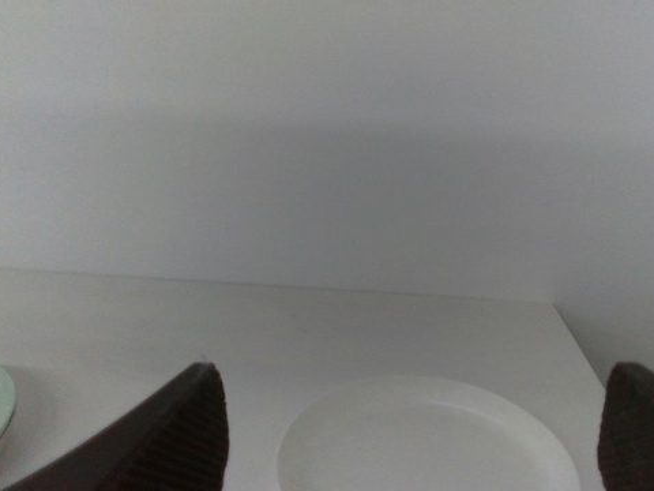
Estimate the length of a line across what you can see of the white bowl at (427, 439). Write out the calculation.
Real span: about 18.0 cm
Edge pixels: (286, 433), (552, 433)
Span in the image = 552 - 286 = 266 px
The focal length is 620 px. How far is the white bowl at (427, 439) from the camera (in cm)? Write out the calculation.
Depth = focal length * real span / span in the image = 620 * 18.0 / 266 = 42.0 cm
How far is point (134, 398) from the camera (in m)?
0.457
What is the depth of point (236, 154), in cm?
62.8
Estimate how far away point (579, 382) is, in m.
0.528
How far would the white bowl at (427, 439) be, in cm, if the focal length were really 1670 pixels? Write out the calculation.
Depth = focal length * real span / span in the image = 1670 * 18.0 / 266 = 113.0 cm
